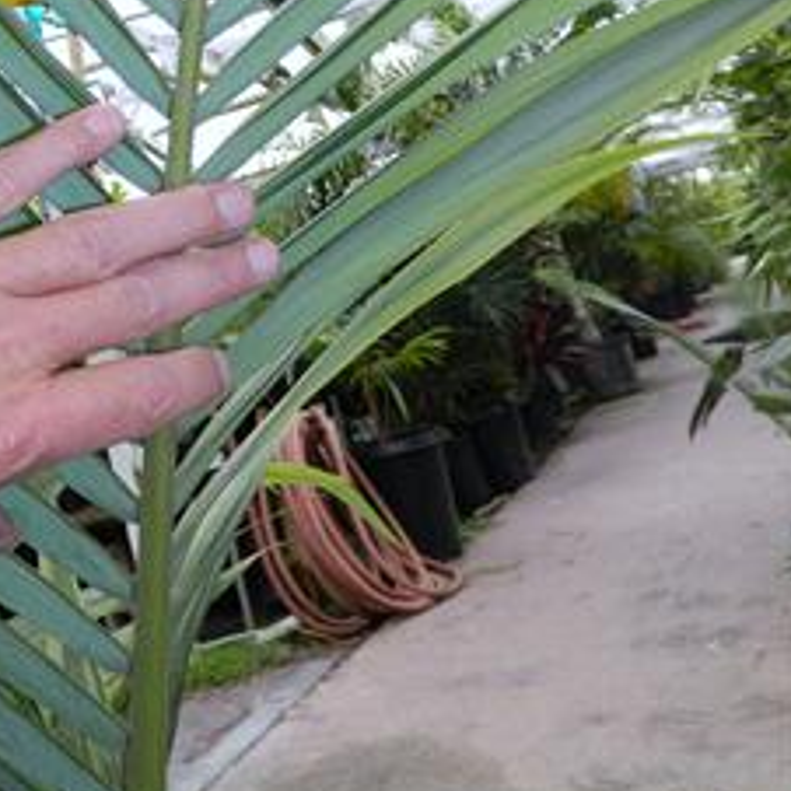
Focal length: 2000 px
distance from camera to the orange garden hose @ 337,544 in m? 4.79
